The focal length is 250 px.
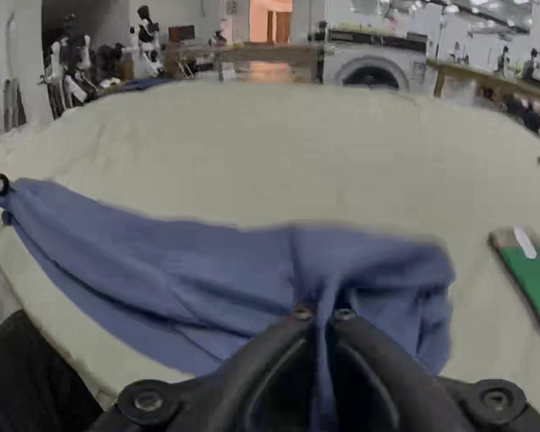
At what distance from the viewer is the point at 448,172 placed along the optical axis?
0.319m

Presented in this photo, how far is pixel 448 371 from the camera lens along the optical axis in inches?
4.66

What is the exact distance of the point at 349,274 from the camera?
182 mm

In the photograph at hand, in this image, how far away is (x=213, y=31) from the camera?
189.59 inches

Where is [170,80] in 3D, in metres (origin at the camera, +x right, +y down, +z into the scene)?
(-0.581, -0.715, 1.177)

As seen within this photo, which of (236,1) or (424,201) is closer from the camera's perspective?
(424,201)

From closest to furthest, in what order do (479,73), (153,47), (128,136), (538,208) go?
(538,208), (128,136), (479,73), (153,47)

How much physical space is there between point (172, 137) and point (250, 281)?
0.387 metres

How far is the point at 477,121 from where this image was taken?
54.5cm

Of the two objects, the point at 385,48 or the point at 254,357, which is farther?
the point at 385,48

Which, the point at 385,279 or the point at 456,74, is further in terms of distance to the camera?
the point at 456,74

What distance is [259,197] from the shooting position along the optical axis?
30.0 cm

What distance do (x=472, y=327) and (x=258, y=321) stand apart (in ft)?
0.566

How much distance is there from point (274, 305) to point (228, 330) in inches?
1.79

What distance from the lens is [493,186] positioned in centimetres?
27.8

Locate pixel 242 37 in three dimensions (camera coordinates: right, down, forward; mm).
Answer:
(-925, -4507, 5297)

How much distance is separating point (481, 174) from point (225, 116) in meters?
0.561

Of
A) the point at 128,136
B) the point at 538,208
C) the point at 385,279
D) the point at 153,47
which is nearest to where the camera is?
the point at 385,279

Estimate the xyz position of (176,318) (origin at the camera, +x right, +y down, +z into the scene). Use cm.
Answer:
(-8.5, 9.0, 20.3)

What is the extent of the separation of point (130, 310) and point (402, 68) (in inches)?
58.74

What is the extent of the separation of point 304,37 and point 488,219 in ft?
21.059

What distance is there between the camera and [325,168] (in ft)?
1.138

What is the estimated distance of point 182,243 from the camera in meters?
0.226
